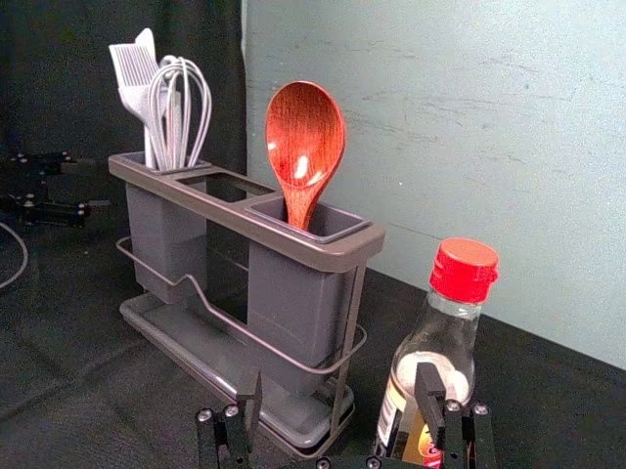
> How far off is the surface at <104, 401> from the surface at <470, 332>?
26.8 cm
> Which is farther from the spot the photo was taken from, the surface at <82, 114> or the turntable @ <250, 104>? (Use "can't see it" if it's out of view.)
can't see it
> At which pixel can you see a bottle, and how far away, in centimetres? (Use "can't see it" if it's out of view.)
<452, 317>, 19.7 cm
